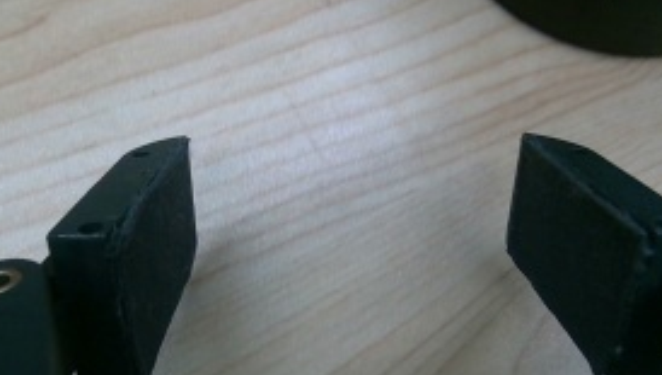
Is pixel [332, 8] or pixel [600, 301] the nearer one?
Pixel [600, 301]
Is pixel [211, 337] or pixel [148, 206] the nearer one?
Pixel [148, 206]
Is pixel [527, 187] or pixel [544, 119] the nearer one?
Pixel [527, 187]
How far does pixel [148, 206] sit from pixel [527, 187] in millimeters?
About 64 mm
Quick sanity check: pixel [13, 160] more than 50 mm out from the camera?
Yes
